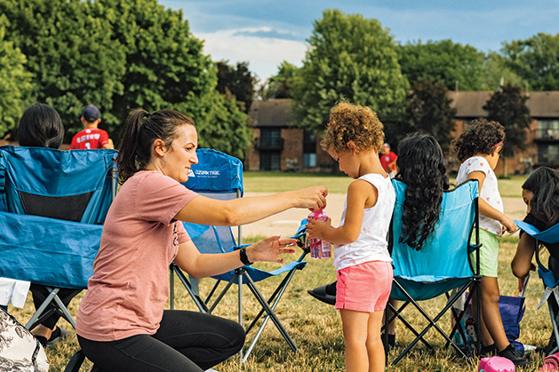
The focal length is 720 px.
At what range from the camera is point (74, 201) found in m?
4.46

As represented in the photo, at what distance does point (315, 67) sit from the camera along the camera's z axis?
161 feet

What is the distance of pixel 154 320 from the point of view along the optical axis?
3.29m

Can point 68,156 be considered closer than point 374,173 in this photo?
No

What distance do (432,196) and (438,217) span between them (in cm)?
15

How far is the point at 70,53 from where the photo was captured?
33.5 meters

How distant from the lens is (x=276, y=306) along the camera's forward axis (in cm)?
609

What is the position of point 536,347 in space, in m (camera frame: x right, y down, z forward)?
(1.66, 1.04, 4.72)

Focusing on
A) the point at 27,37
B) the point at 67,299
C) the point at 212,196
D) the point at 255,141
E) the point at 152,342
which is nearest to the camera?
the point at 152,342

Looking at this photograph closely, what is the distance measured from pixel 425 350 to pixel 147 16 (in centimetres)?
3378

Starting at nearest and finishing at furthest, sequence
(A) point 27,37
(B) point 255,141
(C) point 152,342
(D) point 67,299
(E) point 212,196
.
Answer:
(C) point 152,342
(D) point 67,299
(E) point 212,196
(A) point 27,37
(B) point 255,141

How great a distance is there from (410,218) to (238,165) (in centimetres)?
155

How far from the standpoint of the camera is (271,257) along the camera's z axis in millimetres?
3606

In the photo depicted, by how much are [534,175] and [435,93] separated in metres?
42.8

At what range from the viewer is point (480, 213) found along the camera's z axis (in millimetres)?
4459

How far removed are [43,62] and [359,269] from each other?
3304cm

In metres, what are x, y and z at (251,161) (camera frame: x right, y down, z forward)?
(-2.46, -2.23, 63.85)

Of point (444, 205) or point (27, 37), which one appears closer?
point (444, 205)

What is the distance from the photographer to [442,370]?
418 centimetres

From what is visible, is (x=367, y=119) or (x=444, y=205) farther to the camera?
(x=444, y=205)

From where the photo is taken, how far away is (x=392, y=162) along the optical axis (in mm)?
13101

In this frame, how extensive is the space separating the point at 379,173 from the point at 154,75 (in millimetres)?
33214

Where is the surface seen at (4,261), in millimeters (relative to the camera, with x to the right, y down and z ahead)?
(-1528, 419, 4002)
